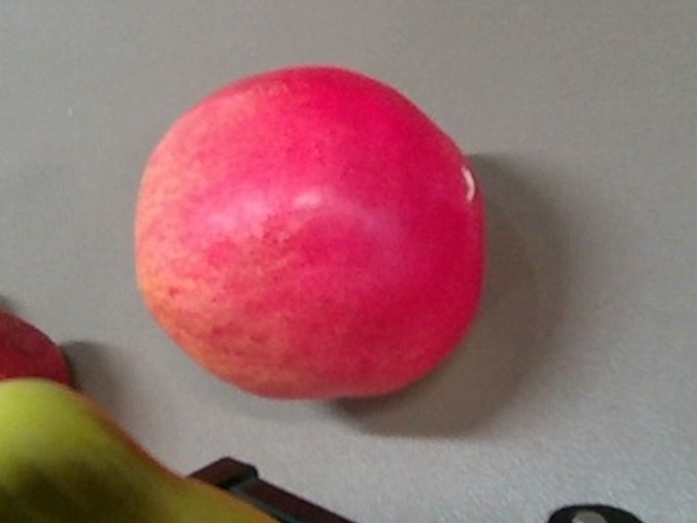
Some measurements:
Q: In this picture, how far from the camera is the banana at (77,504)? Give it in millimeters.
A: roughly 82 mm
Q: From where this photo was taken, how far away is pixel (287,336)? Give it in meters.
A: roughly 0.159 m
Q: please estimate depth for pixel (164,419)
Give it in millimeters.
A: roughly 241 mm
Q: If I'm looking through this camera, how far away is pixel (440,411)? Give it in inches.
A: roughly 7.6 in
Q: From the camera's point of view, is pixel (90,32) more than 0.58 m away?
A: no
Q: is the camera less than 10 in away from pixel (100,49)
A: no
